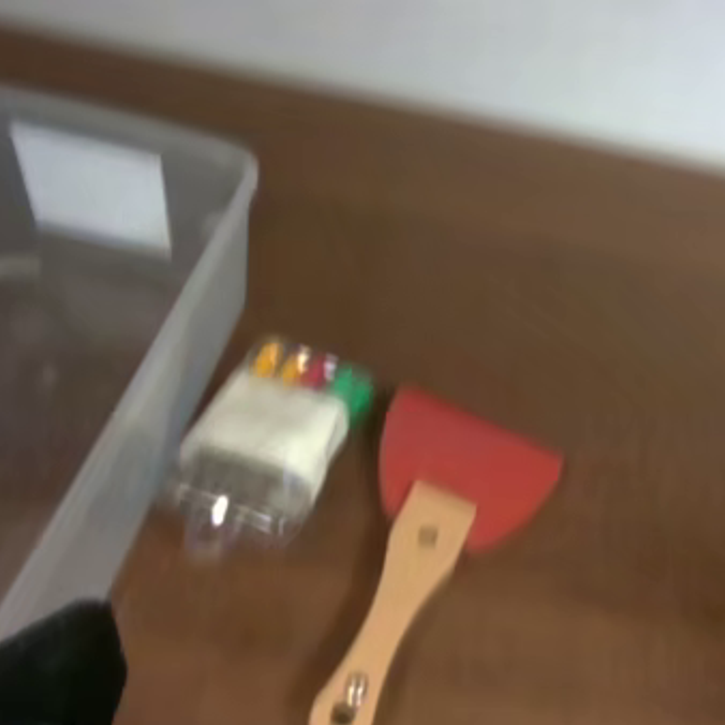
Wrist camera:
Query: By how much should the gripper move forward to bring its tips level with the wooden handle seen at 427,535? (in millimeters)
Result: 202 mm
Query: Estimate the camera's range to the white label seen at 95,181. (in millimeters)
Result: 379 mm
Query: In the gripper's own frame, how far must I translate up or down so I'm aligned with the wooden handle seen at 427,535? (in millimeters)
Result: 141 mm down
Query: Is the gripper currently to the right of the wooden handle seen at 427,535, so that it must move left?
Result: yes
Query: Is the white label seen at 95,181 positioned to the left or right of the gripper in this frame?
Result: left
